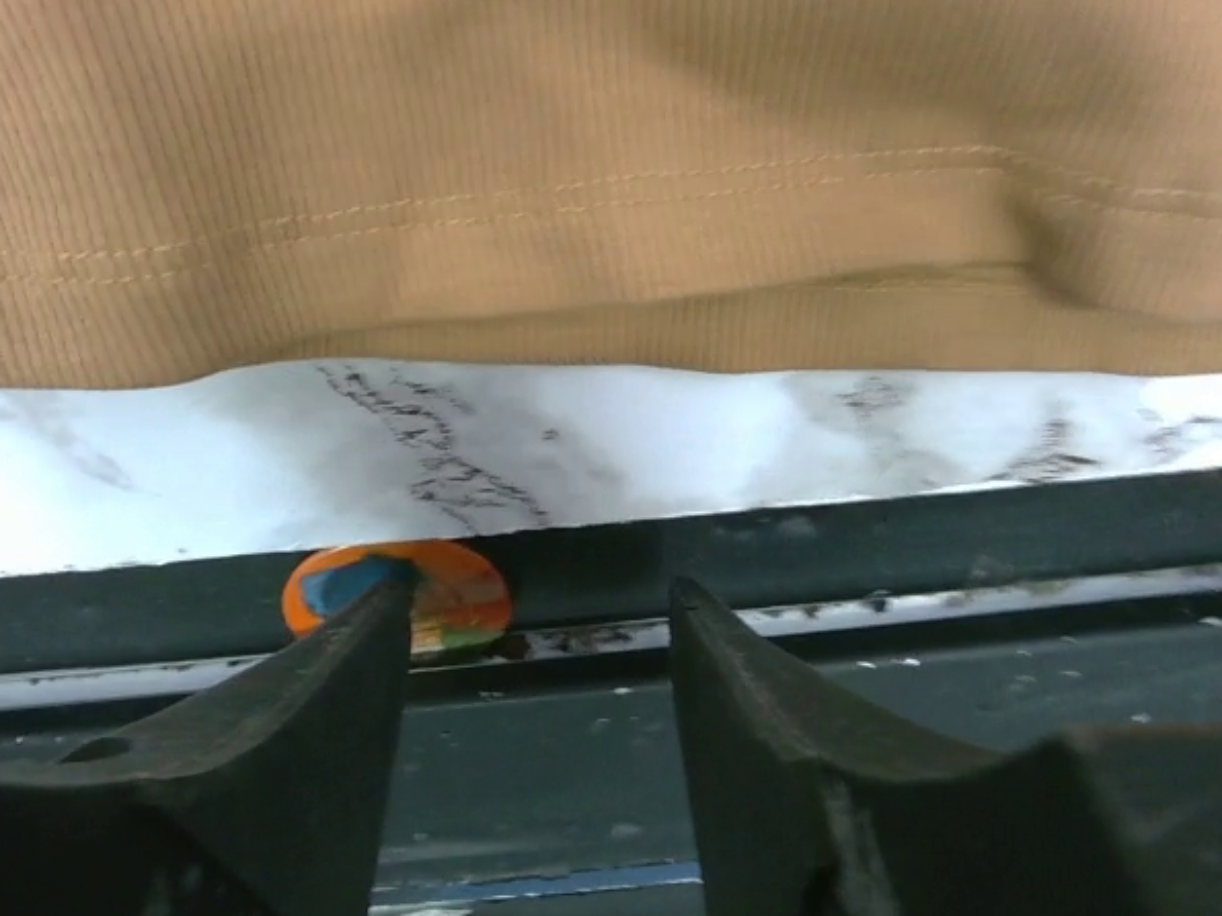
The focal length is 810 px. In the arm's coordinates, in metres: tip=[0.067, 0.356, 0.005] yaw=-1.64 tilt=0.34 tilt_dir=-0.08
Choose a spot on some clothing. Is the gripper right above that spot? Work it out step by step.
Clothing: at (165, 189)
Spot straight below the gripper: (537, 597)
Offset right in the image ≈ -0.040 m
Offset up in the image ≈ 0.076 m
Image right, in the arm's axes = (cos(yaw), sin(yaw)) = (cos(-1.64), sin(-1.64)) = (-0.069, -0.998)
Image up, in the arm's axes = (-sin(yaw), cos(yaw)) = (0.998, -0.069)
Move = offset right × image right + offset up × image up = -0.040 × (-0.069, -0.998) + 0.076 × (0.998, -0.069) = (0.079, 0.035) m
Goal = tip + move = (0.067, 0.356) + (0.079, 0.035) = (0.146, 0.391) m
Length of the move = √(0.079² + 0.035²) = 0.086 m
Lined up (within 0.02 m)? 0.086 ≥ 0.02, so no
